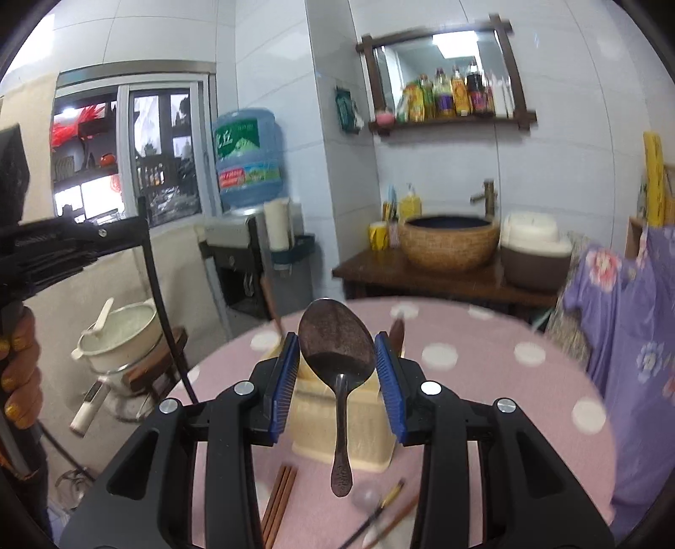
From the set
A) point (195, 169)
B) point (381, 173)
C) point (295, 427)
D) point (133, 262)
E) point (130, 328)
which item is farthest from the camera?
point (381, 173)

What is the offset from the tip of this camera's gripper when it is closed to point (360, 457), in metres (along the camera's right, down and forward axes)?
(0.027, 0.183, 0.122)

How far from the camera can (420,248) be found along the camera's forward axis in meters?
0.793

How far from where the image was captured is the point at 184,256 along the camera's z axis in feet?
3.138

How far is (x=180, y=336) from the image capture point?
57.5 cm

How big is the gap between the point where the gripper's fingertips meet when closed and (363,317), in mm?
492

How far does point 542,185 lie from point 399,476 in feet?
3.713

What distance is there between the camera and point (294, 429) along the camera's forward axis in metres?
0.265

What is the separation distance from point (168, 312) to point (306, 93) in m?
1.036

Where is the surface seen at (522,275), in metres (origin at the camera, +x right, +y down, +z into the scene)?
(0.505, 0.006, 0.575)

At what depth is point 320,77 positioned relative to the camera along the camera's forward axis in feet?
2.605

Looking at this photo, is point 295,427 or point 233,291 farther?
point 233,291

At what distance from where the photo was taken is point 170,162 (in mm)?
933

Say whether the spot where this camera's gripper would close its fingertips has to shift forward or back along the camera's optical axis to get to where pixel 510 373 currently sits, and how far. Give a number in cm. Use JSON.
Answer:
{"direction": "forward", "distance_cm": 22.0}

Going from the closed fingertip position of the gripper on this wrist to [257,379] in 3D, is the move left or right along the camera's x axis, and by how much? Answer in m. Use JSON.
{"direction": "left", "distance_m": 0.029}

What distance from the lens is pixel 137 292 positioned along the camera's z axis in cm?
78.5

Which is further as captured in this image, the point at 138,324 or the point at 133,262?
the point at 133,262

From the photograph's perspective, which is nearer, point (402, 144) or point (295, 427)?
point (295, 427)

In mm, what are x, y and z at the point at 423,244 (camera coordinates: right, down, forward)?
(269, -91, 775)

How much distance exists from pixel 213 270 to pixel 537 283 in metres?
1.215

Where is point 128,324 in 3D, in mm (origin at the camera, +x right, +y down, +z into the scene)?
(-642, 159, 595)

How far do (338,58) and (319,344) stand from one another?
1.235m

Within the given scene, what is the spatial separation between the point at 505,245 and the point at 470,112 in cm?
59.4

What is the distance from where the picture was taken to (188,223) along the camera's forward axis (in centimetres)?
98.3

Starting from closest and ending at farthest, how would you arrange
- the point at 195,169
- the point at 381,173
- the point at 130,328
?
1. the point at 130,328
2. the point at 195,169
3. the point at 381,173

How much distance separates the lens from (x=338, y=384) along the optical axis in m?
0.109

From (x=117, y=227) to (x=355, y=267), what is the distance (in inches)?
34.25
